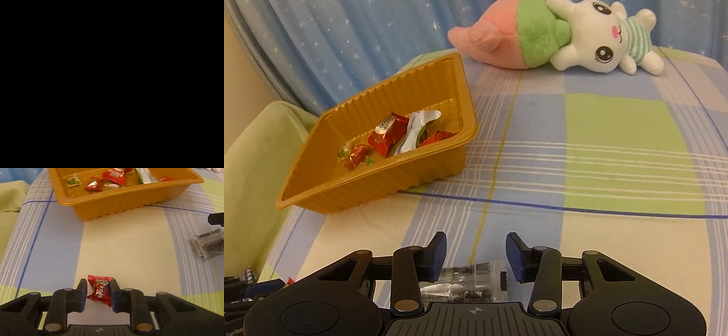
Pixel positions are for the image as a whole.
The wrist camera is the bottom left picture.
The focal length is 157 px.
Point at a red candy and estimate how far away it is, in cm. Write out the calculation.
Position in the image: (100, 289)
Edges: (98, 302), (100, 276)
Size in the image = sqrt((100 - 98)^2 + (302 - 276)^2) = 26 px
True size ≈ 2.8 cm
Depth = focal length * true size / size in the image = 157 * 2.8 / 26 = 16.9 cm
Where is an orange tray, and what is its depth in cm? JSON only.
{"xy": [136, 204], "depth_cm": 26.0}
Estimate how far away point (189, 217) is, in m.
0.271
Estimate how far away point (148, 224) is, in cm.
25.9
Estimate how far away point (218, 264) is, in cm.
21.1
